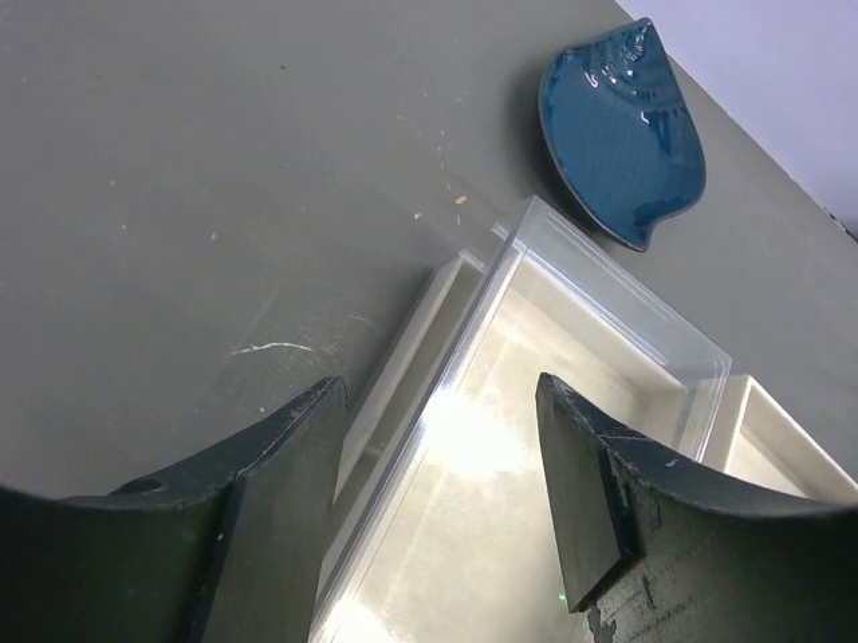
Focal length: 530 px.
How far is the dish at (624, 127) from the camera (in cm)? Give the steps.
True size ≈ 14.7 cm
Opposite edges: (583, 43), (656, 224)
Size in the image = sqrt((656 - 583)^2 + (224 - 43)^2) = 195 px
Distance from the camera = focal length * true size / size in the image = 530 * 14.7 / 195 = 40.0 cm
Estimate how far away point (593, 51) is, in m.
0.395
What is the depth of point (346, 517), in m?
0.208
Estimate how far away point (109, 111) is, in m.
0.260
